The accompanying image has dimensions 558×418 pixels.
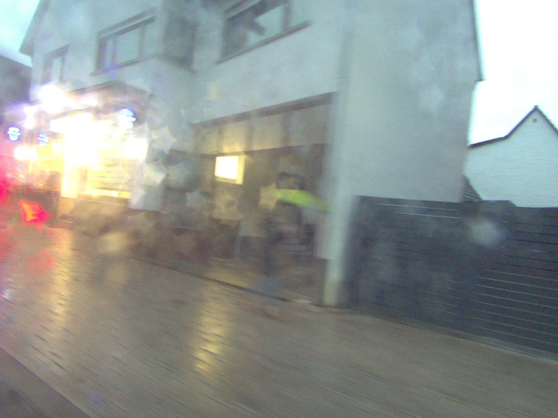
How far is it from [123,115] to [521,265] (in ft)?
27.6

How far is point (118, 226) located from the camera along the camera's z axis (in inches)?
358

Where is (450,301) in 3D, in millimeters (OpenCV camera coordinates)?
(2460, 1291, 4971)

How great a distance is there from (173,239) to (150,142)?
2434 mm

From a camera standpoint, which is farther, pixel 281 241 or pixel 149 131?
pixel 149 131

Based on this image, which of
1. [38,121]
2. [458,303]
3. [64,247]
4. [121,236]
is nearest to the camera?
[458,303]

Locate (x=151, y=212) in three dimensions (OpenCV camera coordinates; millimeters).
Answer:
(-3241, 79, 8674)

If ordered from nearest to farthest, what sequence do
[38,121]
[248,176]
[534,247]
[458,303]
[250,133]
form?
[534,247], [458,303], [250,133], [248,176], [38,121]

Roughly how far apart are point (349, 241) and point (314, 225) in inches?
273

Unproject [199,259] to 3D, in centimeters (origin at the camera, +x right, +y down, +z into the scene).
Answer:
(-195, 119, 838)

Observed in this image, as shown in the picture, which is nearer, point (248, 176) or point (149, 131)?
point (149, 131)

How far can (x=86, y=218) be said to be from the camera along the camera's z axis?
10.1 metres

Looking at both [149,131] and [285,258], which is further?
[149,131]

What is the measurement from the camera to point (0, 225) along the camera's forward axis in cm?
897

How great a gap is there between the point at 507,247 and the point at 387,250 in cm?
158

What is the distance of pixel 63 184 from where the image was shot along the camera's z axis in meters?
11.3

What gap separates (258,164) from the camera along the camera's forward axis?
36.5ft

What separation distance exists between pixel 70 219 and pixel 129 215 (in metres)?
3.83

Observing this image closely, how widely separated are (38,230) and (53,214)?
183 cm

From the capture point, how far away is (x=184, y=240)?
828 cm

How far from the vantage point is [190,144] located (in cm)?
943

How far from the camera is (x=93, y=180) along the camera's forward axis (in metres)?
10.4

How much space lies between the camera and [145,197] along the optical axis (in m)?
8.58
